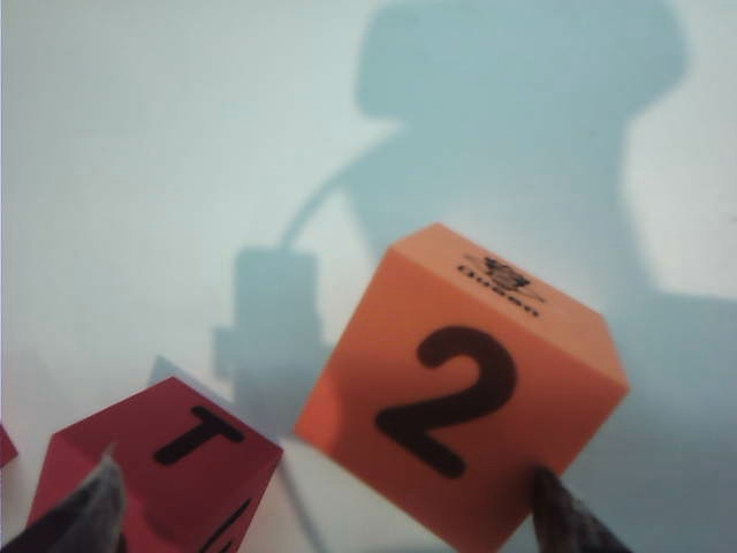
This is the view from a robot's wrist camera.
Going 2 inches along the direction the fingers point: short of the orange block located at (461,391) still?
No
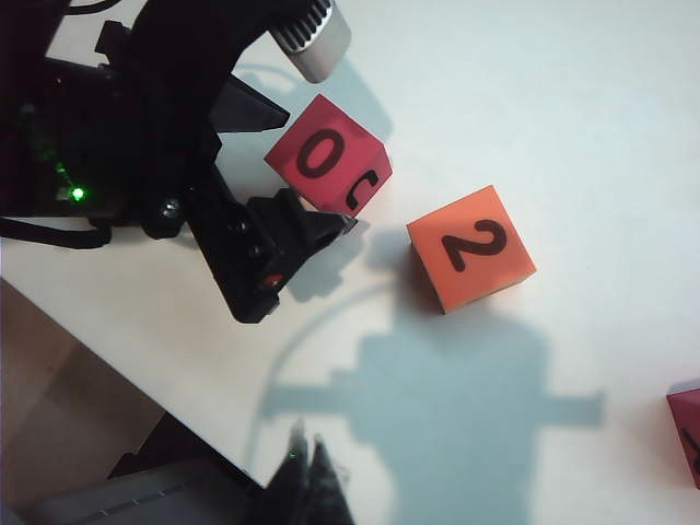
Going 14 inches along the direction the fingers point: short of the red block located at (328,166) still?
No
